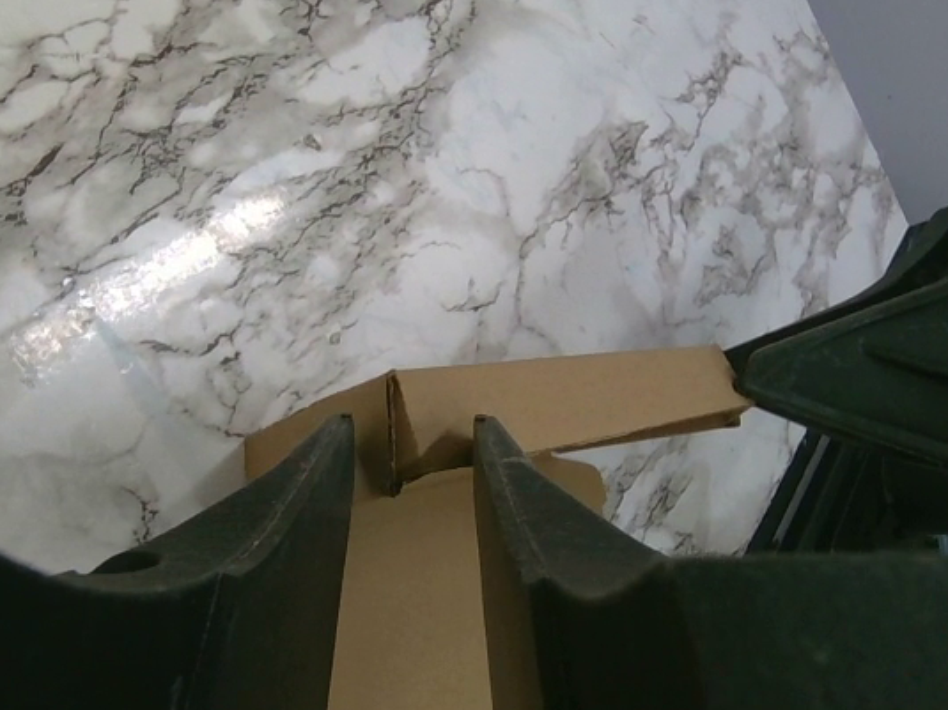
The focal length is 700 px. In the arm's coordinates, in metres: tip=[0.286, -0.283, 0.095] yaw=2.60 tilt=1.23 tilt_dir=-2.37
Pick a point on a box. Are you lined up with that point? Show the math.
Box: pixel (410, 691)
Spot straight below the gripper: (410, 432)
Gap right in the picture ≈ 0.053 m
Gap up in the picture ≈ -0.069 m
Picture right, in the arm's axes = (cos(yaw), sin(yaw)) = (cos(2.60), sin(2.60)) = (-0.857, 0.516)
Picture up, in the arm's axes = (-sin(yaw), cos(yaw)) = (-0.516, -0.857)
Move = gap right * picture right + gap up * picture up = 0.053 * (-0.857, 0.516) + (-0.069) * (-0.516, -0.857) = (-0.010, 0.086) m
Target = tip + move = (0.286, -0.283) + (-0.010, 0.086) = (0.276, -0.197) m
Distance to move = sqrt((-0.010)^2 + 0.086^2) = 0.087 m
Lined up (within 0.02 m)? 0.087 >= 0.02, so no
